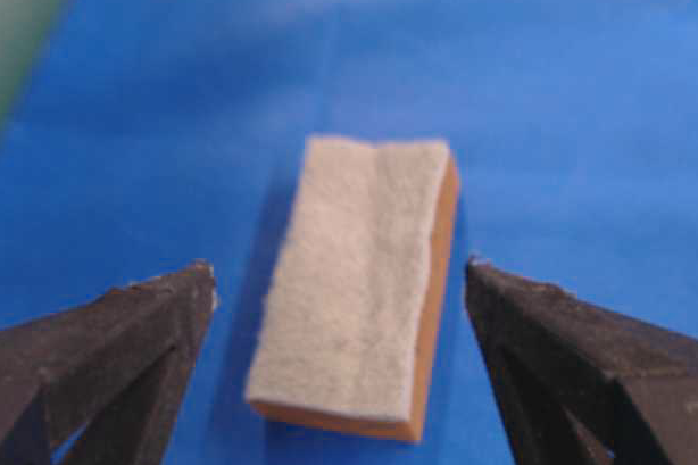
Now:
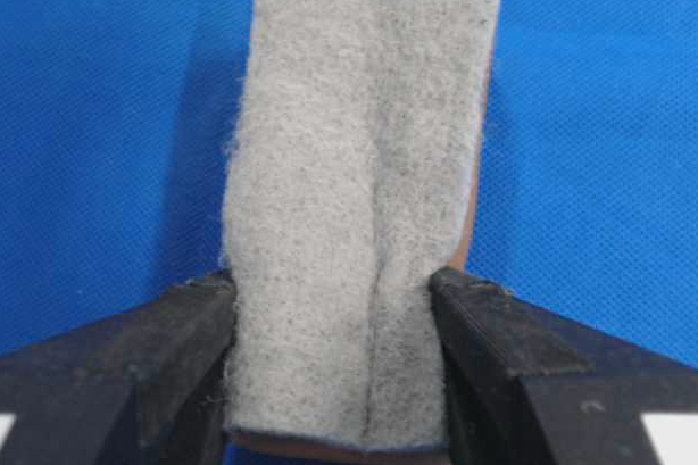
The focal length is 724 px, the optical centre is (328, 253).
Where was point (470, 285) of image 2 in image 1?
on the gripper
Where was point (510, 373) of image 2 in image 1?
on the gripper
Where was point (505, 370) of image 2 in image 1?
on the gripper
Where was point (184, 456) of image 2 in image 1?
on the gripper
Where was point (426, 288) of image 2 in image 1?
moved
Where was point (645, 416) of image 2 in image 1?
moved
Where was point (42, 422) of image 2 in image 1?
on the gripper
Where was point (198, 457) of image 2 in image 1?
on the gripper
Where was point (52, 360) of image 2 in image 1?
on the gripper
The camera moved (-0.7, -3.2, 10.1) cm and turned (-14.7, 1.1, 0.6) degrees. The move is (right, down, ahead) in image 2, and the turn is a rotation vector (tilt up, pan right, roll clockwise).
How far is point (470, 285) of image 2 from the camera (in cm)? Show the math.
Same point in image 1: it moves with the camera, so can't triangulate
Estimated depth ≈ 14.0 cm
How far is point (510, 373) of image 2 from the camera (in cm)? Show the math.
Same point in image 1: it moves with the camera, so can't triangulate
Estimated depth ≈ 10.0 cm
